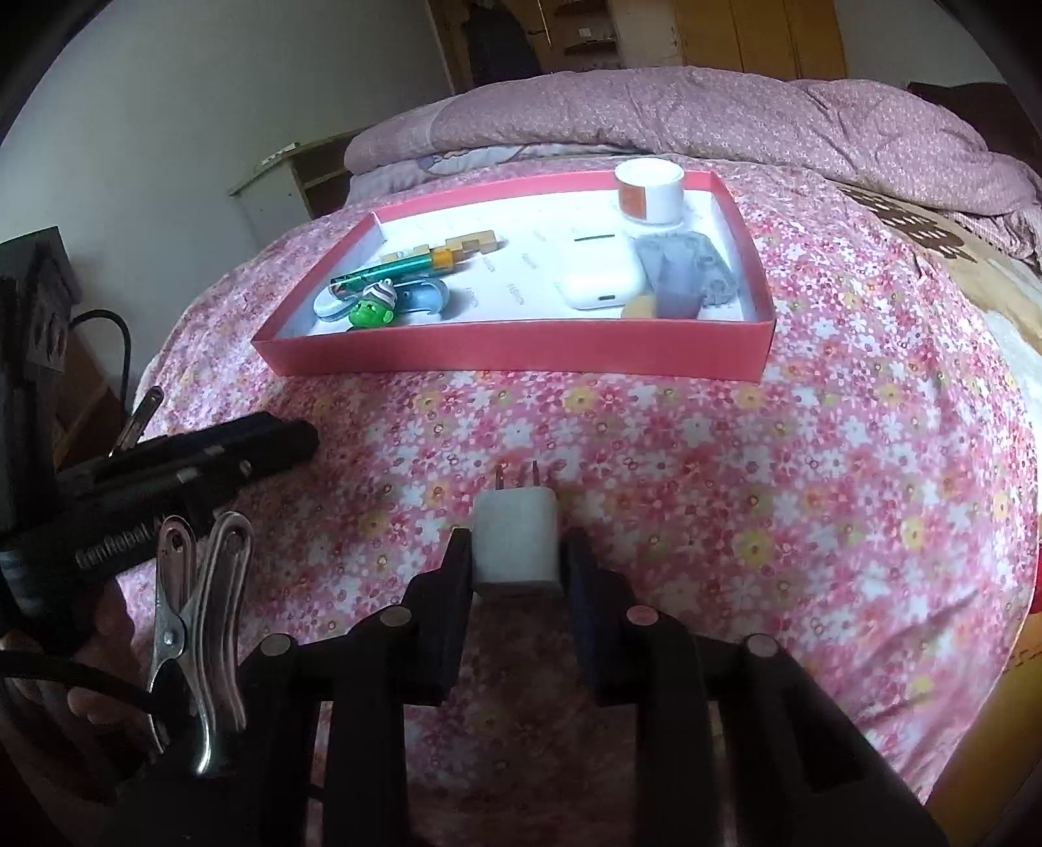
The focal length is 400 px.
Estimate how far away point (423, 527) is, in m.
0.14
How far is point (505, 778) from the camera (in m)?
0.09
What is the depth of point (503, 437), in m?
0.16
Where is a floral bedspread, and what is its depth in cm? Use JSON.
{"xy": [848, 507], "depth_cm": 10.2}
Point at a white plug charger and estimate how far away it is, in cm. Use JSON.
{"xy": [512, 522], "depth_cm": 11.2}
